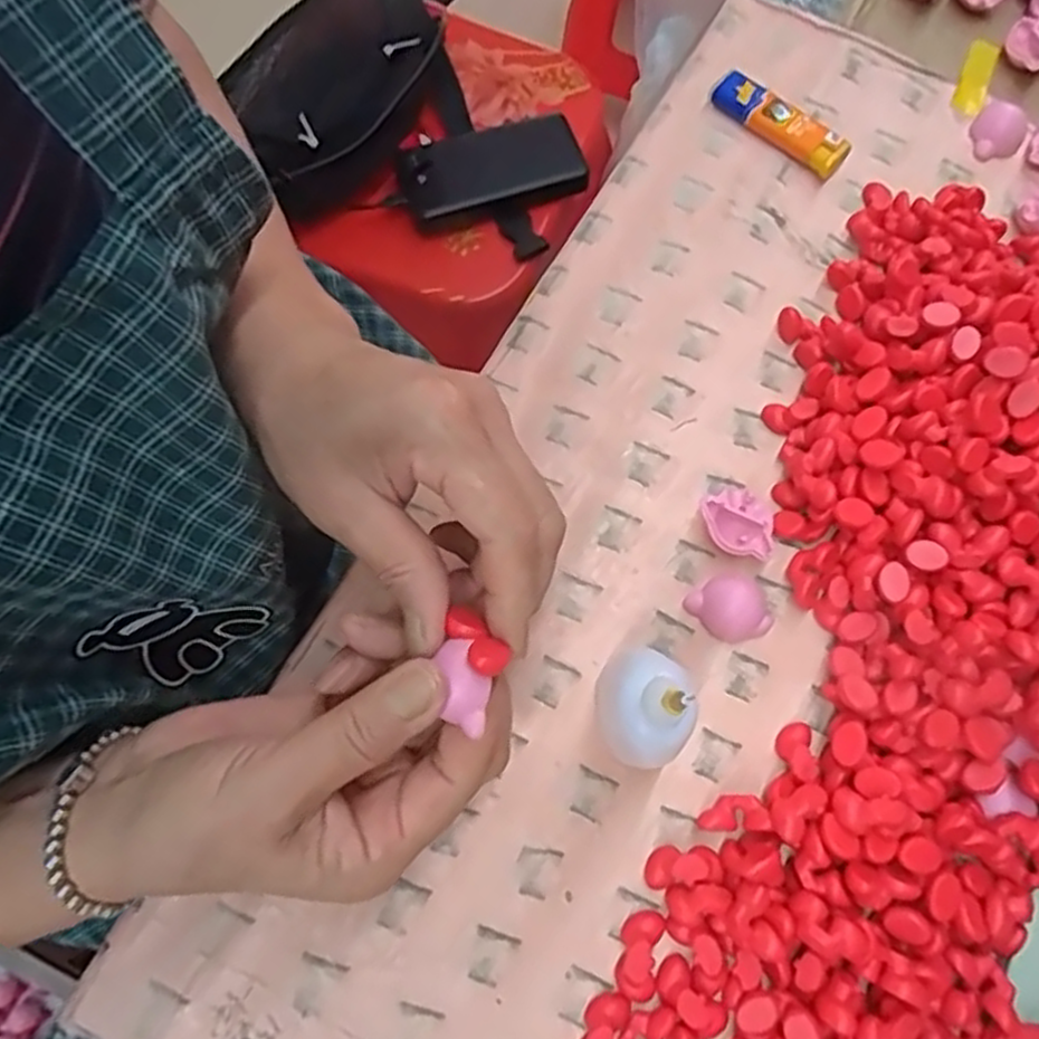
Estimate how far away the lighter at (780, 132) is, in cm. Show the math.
Edge pixels: (718, 82), (840, 164)
Physical size ≈ 7.8 cm
Apparent size = √((840 − 718)² + (164 − 82)²) = 147 px
Focal length ≈ 780 px
Distance = focal length × physical size / apparent size = 780 × 7.8 / 147 = 41.4 cm
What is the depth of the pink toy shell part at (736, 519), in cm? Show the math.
Edge pixels: (736, 486), (736, 556)
Physical size ≈ 3.1 cm
Apparent size = 556 − 486 = 70 px
Distance = focal length × physical size / apparent size = 780 × 3.1 / 70 = 34.5 cm
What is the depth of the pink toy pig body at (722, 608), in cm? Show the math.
Edge pixels: (706, 581), (762, 635)
Physical size ≈ 3.4 cm
Apparent size = √((762 − 706)² + (635 − 581)²) = 78 px
Distance = focal length × physical size / apparent size = 780 × 3.4 / 78 = 34.0 cm
